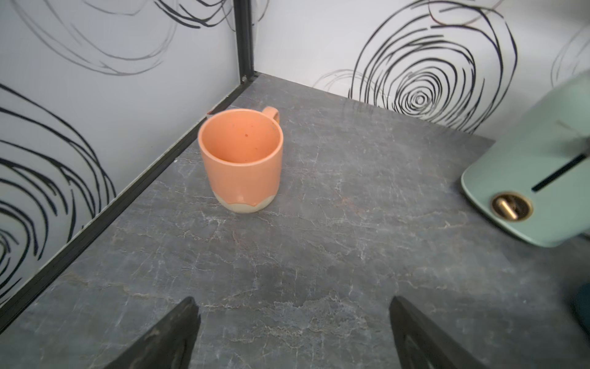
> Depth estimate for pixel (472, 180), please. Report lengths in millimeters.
305 millimeters
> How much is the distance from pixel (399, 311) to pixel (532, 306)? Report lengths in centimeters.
28.6 centimeters
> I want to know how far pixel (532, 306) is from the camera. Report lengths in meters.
0.236 meters
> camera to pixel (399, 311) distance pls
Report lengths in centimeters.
8.7 centimeters
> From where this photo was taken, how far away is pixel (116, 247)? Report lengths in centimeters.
22.4 centimeters
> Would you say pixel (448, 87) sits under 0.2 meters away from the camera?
no
